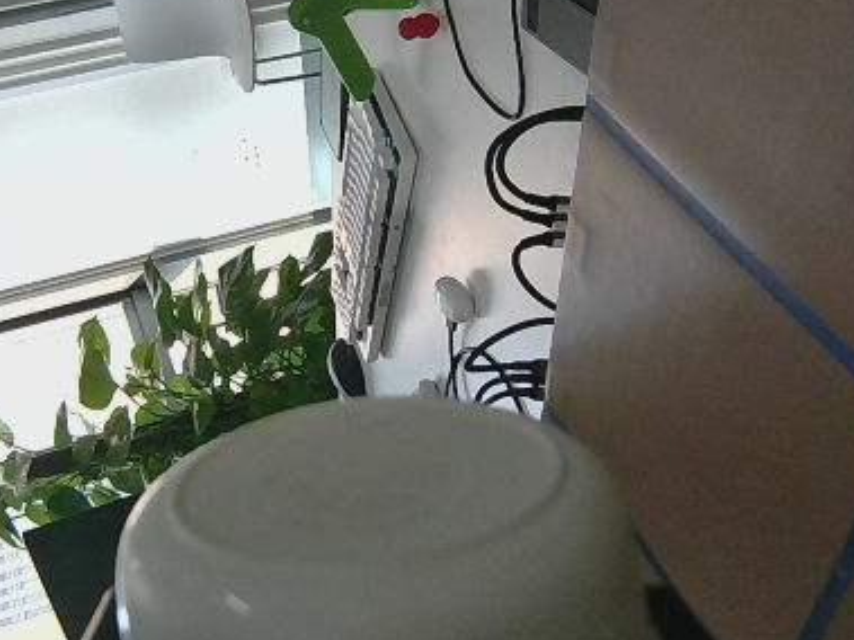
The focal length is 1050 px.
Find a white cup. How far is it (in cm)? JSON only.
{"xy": [386, 614], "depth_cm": 9.7}
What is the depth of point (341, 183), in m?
1.272
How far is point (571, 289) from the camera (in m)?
0.634
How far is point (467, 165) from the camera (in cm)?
93.5
